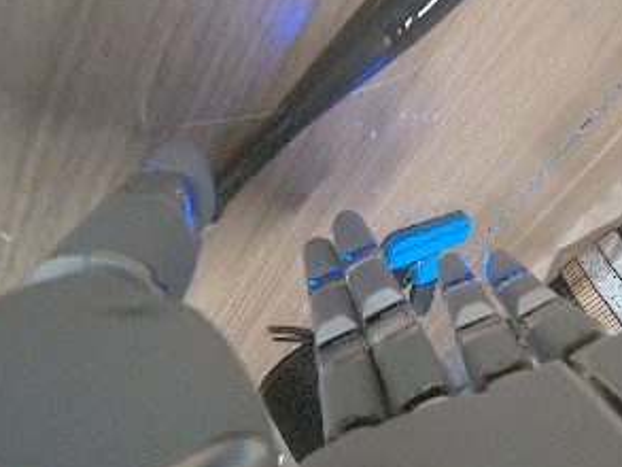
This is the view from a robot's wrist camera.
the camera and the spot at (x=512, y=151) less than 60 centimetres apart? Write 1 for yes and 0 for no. 1
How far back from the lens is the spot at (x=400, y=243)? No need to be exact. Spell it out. Twenty-eight centimetres
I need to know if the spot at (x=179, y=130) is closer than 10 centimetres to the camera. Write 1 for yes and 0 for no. 0
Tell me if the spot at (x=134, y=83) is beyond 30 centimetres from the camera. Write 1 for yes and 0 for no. 0
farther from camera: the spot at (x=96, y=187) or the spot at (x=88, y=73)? The spot at (x=96, y=187)
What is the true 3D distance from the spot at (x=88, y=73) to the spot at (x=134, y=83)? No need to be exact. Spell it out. One centimetre
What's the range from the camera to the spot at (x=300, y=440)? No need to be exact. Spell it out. Thirty-two centimetres
